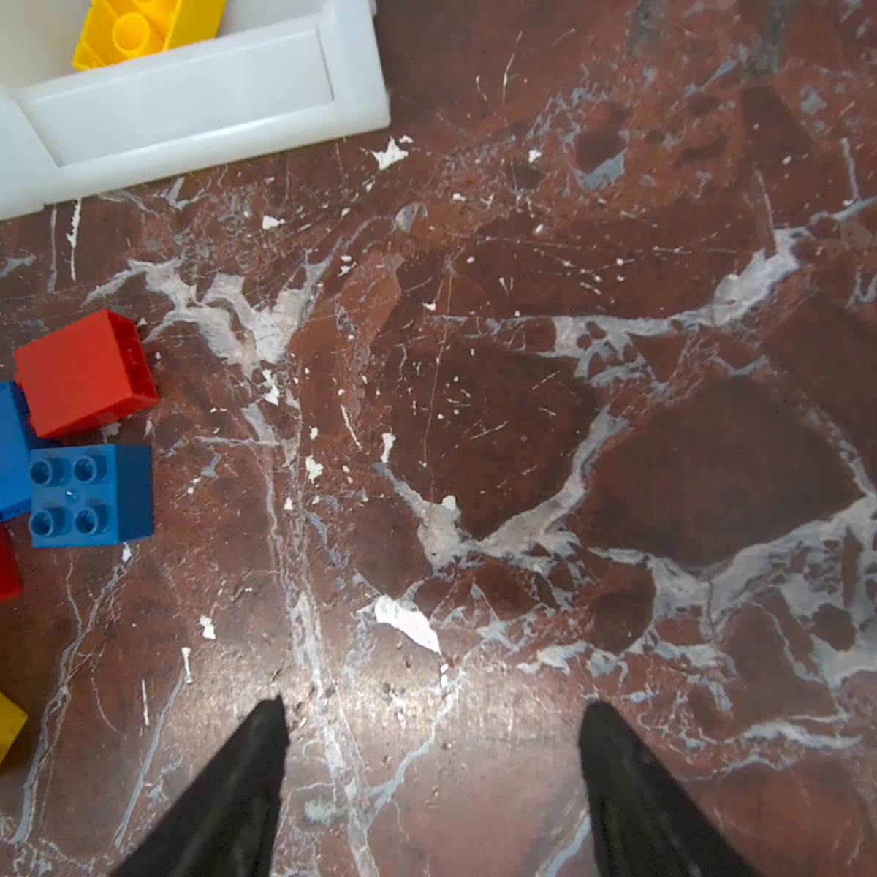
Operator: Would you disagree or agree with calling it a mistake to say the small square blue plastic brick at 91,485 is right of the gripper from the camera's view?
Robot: Agree
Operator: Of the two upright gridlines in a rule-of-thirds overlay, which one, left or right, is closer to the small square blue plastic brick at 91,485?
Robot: Left
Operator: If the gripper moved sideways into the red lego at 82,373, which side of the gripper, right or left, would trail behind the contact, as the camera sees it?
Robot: Right
